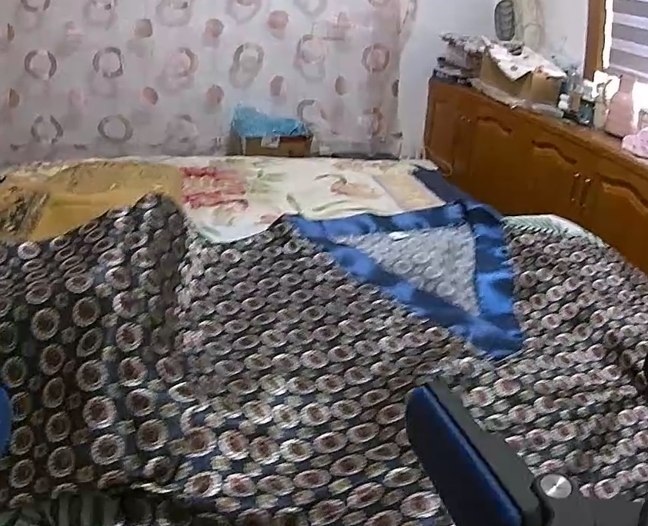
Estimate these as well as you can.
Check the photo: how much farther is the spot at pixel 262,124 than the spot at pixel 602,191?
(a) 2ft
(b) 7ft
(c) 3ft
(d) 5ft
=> a
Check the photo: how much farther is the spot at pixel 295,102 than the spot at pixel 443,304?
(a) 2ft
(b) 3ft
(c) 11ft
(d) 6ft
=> d
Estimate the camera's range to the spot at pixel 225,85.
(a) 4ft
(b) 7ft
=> b
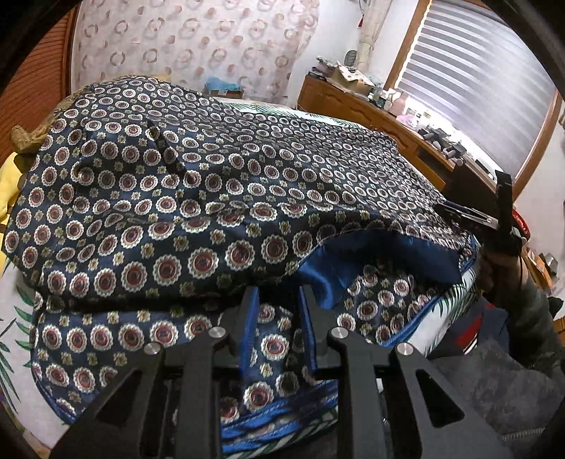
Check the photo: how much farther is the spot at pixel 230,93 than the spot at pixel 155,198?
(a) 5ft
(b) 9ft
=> a
